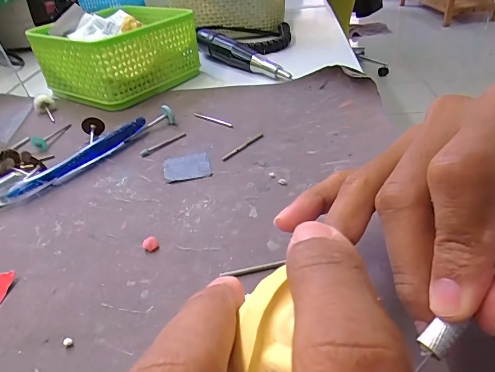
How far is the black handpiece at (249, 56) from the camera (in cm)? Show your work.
Endpoints: (196, 36), (292, 79)
Physical size ≈ 11.7 cm
Size in pixels = √((292 - 196)² + (79 - 36)²) = 105 px
Focal length ≈ 380 px
Depth = focal length × physical size / size in pixels = 380 × 11.7 / 105 = 42.3 cm
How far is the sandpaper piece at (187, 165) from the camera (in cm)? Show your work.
Endpoints: (163, 171), (209, 163)
Physical size ≈ 3.3 cm
Size in pixels = √((209 - 163)² + (171 - 163)²) = 47 px
Depth = focal length × physical size / size in pixels = 380 × 3.3 / 47 = 26.7 cm
